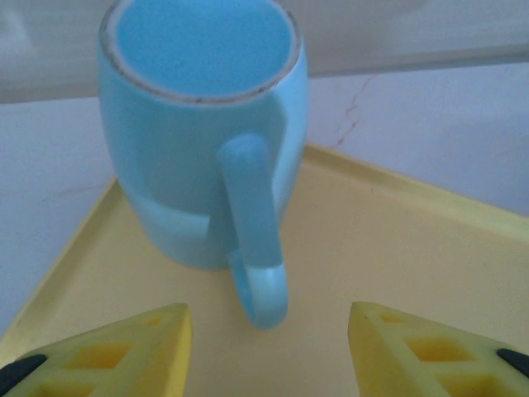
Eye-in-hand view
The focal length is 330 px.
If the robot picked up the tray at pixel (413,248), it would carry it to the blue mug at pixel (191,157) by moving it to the left in the frame.
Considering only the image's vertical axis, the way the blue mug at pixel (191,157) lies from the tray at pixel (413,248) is up.
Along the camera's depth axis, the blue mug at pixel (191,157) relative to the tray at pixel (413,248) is closer.
